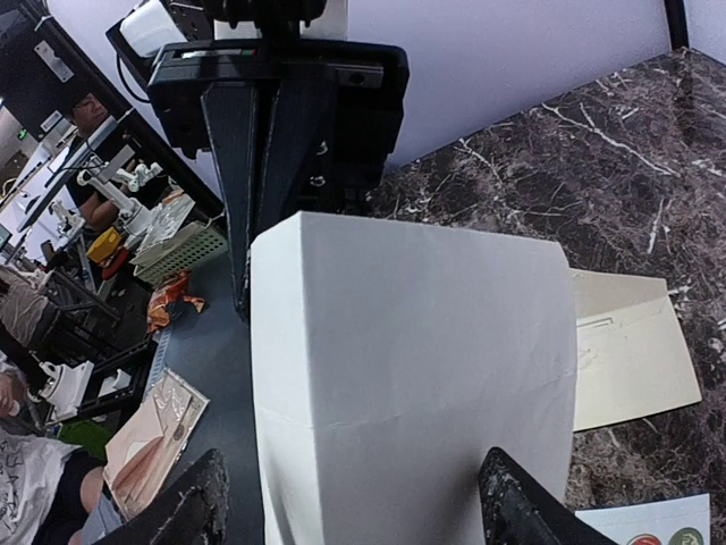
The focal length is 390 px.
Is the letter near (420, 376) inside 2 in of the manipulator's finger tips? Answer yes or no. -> Yes
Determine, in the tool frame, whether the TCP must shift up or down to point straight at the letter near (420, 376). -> Up
